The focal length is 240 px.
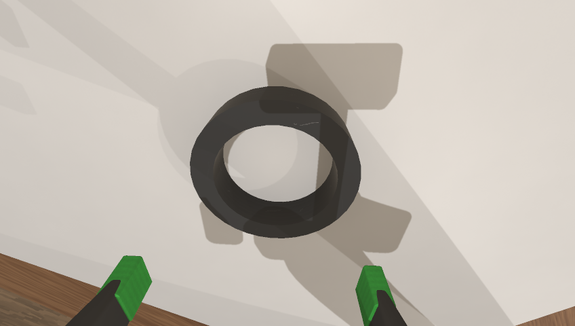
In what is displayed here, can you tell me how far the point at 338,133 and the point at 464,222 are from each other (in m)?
0.148

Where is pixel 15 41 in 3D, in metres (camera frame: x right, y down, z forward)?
(-0.147, -0.066, 0.128)

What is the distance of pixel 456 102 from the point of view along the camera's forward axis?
139 millimetres

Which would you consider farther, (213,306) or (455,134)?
(213,306)

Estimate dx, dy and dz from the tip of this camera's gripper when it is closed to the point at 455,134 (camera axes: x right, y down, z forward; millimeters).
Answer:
(120, -66, 48)

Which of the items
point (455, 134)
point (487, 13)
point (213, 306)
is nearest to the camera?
point (487, 13)

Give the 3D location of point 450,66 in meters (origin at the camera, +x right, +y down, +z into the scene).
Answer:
(0.088, -0.052, 0.128)

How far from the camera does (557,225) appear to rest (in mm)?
190

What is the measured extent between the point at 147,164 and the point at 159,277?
14.8 centimetres

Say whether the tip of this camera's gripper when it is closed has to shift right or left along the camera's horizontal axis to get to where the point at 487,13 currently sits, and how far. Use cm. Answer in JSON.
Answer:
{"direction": "right", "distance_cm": 11.1}

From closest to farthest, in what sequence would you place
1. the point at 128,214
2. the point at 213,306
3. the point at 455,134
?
1. the point at 455,134
2. the point at 128,214
3. the point at 213,306

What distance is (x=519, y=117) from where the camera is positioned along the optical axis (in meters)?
0.143

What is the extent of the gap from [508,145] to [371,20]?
123 mm

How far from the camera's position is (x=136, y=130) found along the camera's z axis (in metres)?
0.156

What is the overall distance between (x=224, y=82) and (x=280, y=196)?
91 mm

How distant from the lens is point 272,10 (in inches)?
4.61

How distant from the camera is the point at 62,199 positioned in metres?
0.192

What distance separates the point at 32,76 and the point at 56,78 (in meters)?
0.014

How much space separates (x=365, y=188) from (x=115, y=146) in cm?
18.0

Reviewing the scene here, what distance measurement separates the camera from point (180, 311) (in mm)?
290

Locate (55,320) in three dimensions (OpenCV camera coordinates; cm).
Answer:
(-173.8, 117.5, 177.3)

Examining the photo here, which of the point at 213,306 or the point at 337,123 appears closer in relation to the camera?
the point at 337,123

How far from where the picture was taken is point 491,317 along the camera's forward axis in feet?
0.898

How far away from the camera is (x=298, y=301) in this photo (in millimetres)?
268

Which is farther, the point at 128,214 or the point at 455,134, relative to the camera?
the point at 128,214

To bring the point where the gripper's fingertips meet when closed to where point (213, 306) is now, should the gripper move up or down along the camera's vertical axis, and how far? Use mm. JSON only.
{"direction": "down", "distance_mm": 122}

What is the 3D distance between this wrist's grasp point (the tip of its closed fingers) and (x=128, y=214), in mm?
155
